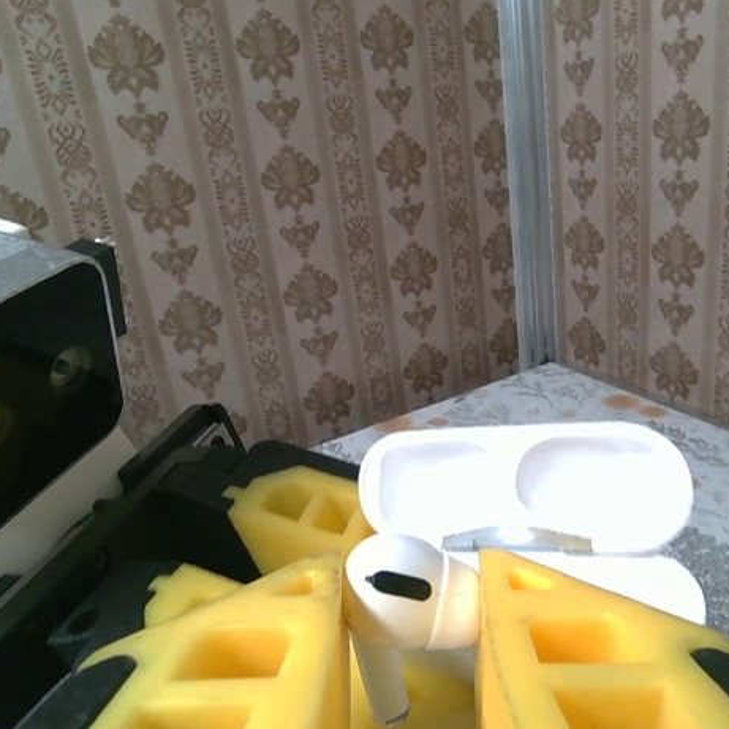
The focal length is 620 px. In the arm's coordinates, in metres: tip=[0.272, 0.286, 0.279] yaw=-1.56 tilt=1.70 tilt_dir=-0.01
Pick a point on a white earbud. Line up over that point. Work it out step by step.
White earbud: at (410, 595)
Spot straight below the gripper: (410, 584)
Gap right in the image: about 0.001 m
Gap up in the image: about -0.011 m
Image right, in the arm's axes = (cos(yaw), sin(yaw)) = (cos(-1.56), sin(-1.56)) = (0.011, -1.000)
Image up, in the arm's axes = (-sin(yaw), cos(yaw)) = (1.000, 0.011)
Move = gap right * image right + gap up * image up = 0.001 * (0.011, -1.000) + (-0.011) * (1.000, 0.011) = (-0.011, -0.001) m
Target = tip + move = (0.272, 0.286) + (-0.011, -0.001) = (0.261, 0.285) m
Length of the move = sqrt((-0.011)^2 + (-0.001)^2) = 0.011 m
Lined up already (within 0.02 m)? 0.011 < 0.02, so yes
